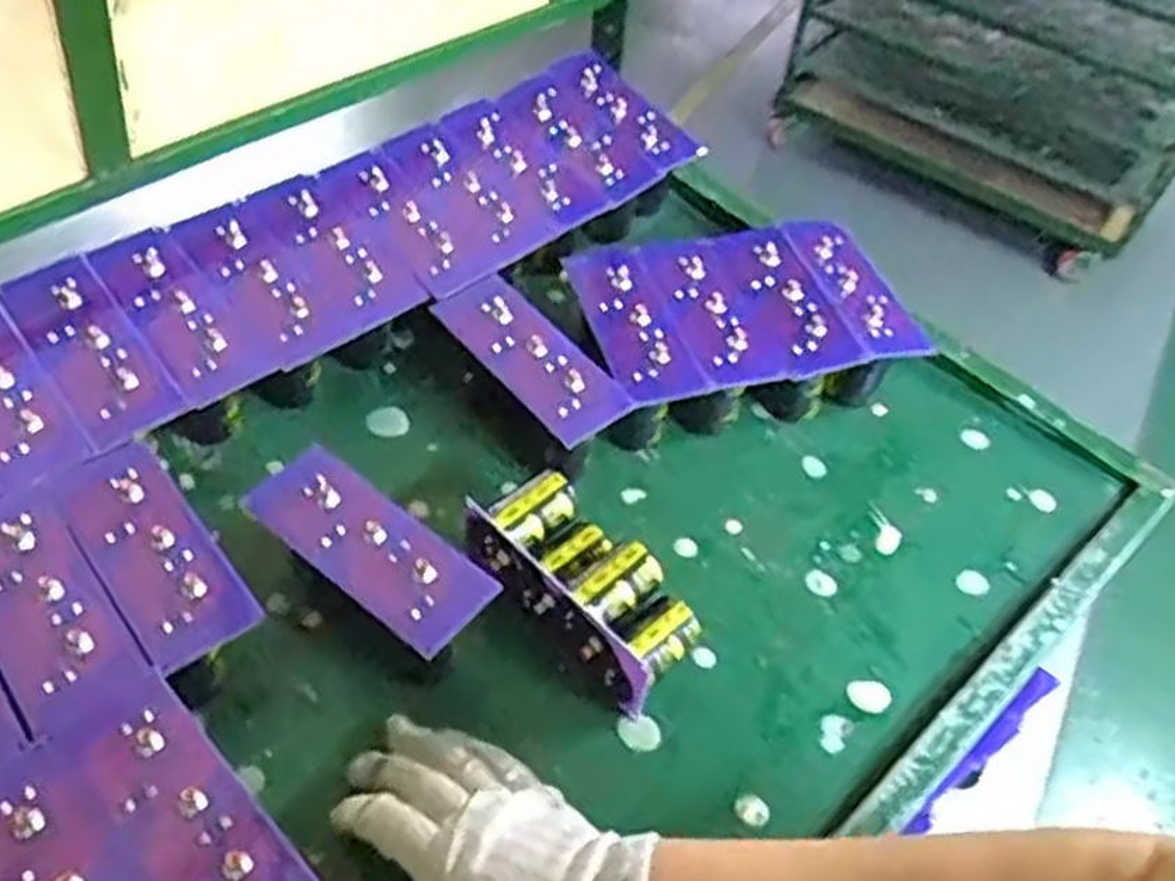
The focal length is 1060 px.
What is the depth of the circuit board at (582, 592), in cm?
57.2
